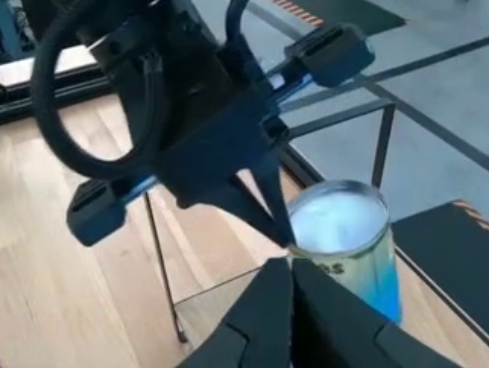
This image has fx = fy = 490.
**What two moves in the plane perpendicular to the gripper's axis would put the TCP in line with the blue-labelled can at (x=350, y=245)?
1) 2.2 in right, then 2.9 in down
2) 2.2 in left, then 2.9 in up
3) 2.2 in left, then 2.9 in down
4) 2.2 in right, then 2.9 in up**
1

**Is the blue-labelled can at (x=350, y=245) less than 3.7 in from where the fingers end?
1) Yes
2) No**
2

